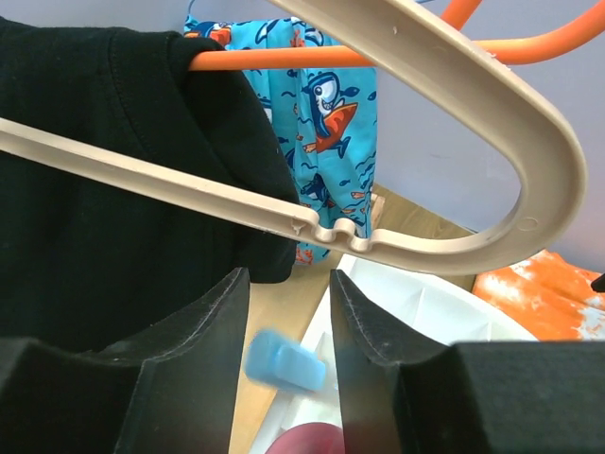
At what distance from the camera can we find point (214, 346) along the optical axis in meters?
0.087

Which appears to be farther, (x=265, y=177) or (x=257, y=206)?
(x=265, y=177)

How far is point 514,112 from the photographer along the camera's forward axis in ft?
0.291

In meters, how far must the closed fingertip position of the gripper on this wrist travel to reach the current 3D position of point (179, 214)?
0.084

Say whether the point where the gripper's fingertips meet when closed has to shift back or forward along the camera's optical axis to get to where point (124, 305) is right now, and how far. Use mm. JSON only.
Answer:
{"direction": "forward", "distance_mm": 68}

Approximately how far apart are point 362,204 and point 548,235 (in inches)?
13.06

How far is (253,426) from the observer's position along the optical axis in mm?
422

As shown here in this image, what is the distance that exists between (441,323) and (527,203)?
0.191 meters

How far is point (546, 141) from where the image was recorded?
0.091m

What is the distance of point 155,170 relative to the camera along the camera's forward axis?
5.66 inches

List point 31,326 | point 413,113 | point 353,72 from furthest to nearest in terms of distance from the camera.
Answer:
point 413,113 > point 353,72 > point 31,326

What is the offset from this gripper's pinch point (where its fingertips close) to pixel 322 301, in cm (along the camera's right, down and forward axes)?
(1.8, 2.7, 9.2)

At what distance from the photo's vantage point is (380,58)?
0.304 feet

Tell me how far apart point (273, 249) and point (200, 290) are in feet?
0.168

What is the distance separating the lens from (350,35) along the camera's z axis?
0.092 meters

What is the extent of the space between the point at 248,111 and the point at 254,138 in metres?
0.012

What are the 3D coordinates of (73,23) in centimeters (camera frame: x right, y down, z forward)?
(-21.2, -19.1, 33.5)

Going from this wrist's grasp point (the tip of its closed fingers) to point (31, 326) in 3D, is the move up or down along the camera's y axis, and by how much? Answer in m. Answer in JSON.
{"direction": "down", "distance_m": 0.037}

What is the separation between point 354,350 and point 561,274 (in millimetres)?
616

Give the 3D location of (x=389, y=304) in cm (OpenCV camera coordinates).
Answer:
(6.4, 5.5, 27.8)

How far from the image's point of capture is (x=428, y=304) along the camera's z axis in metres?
0.273

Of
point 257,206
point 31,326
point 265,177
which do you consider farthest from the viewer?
point 31,326

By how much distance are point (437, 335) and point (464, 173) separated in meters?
0.483

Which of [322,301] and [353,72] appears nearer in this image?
[322,301]

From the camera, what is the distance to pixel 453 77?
88 millimetres

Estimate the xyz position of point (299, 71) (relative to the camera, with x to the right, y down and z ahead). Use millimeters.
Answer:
(-6, -158, 365)

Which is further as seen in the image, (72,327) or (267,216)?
(72,327)
